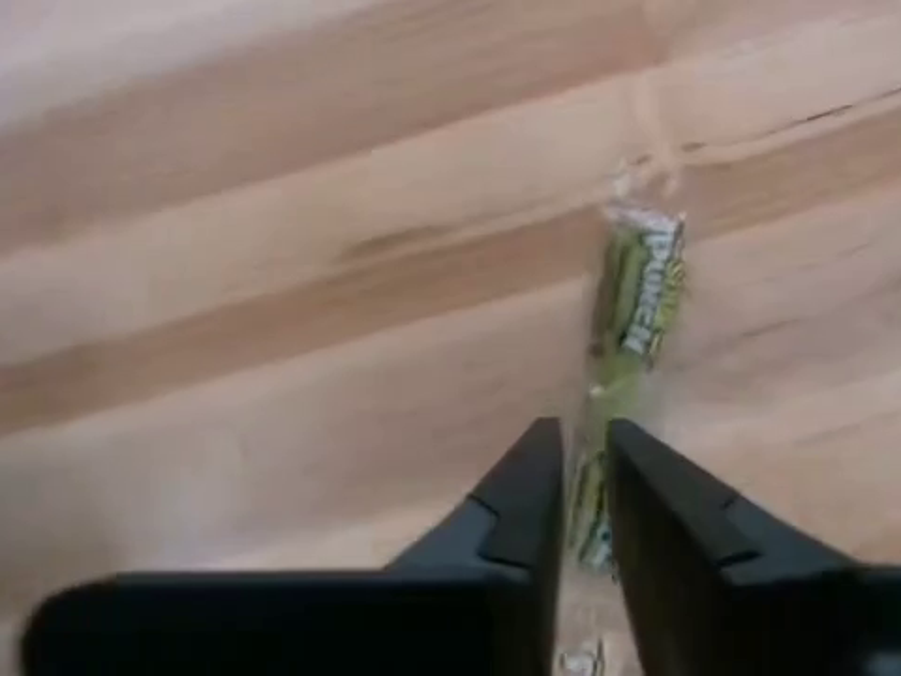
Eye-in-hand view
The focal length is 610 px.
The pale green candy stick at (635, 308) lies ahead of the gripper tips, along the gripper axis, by 0.05 metres.
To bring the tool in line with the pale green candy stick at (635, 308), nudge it right.
